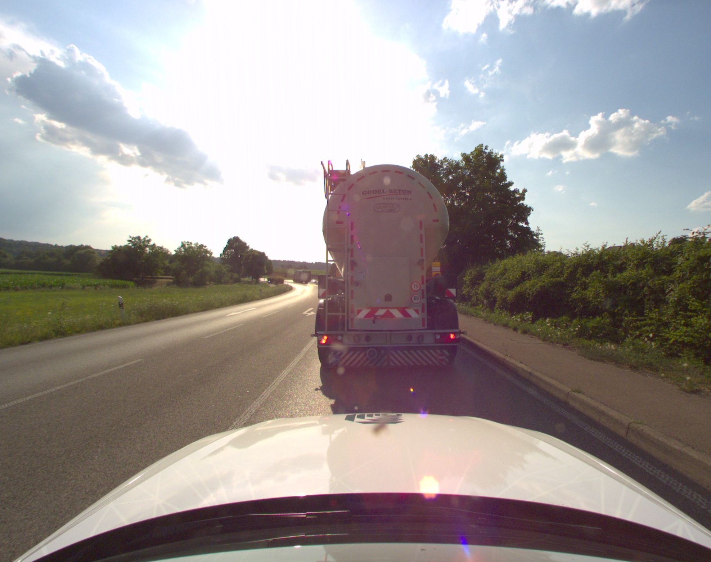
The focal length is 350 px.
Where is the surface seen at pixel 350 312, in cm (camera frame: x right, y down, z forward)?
(-7, 53, 608)

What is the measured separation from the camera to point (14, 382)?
5.65 metres

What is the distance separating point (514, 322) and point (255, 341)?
732 centimetres

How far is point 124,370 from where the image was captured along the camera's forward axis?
6.26 meters

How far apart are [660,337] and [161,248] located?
3304 inches

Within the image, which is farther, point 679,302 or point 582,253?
point 582,253

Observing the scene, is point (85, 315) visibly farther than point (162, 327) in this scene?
Yes

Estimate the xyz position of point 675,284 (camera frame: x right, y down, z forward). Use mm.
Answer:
(5883, 50, 6178)

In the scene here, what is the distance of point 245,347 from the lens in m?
8.51

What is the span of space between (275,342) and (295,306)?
1386 centimetres

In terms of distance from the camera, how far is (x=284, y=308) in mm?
21019

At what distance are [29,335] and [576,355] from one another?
13037 mm

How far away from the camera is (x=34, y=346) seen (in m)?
8.91

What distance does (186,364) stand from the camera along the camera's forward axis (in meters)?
6.83

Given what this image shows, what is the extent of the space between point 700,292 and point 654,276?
1.39 metres

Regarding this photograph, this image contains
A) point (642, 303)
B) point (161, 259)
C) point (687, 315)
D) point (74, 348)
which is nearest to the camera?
point (687, 315)

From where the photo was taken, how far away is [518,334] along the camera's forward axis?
9365mm

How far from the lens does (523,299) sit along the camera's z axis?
11.2 metres

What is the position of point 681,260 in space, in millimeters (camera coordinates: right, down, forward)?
(6524, -409, 6725)

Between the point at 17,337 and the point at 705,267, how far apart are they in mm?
15324

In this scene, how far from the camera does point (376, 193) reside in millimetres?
6254

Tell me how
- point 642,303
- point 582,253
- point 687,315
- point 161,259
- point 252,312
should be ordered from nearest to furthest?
1. point 687,315
2. point 642,303
3. point 582,253
4. point 252,312
5. point 161,259

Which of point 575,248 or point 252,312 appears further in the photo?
point 252,312
